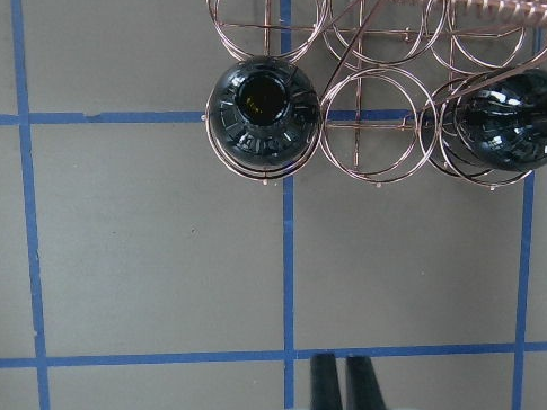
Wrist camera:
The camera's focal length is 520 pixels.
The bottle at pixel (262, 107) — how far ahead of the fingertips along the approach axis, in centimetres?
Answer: 9.1 centimetres
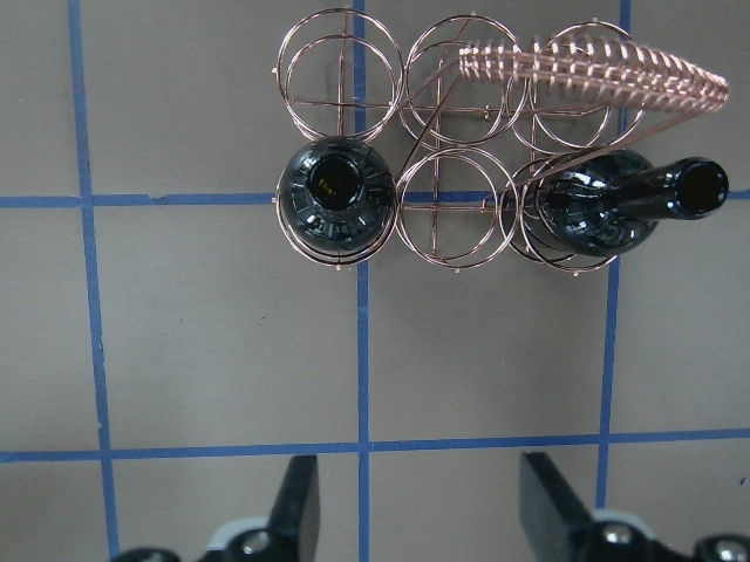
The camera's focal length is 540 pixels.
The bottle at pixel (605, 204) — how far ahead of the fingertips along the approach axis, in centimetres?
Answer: 16.7 centimetres
